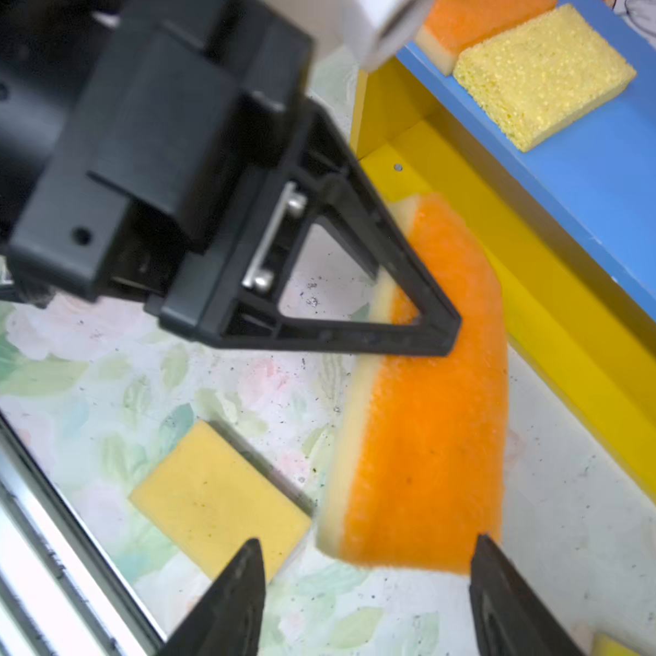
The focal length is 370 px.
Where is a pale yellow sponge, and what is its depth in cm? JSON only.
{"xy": [547, 71], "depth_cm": 25.7}
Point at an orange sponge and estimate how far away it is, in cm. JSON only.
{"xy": [412, 501], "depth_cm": 11.6}
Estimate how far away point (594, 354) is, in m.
0.370
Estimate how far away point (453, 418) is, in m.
0.129
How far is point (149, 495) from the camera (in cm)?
26.3
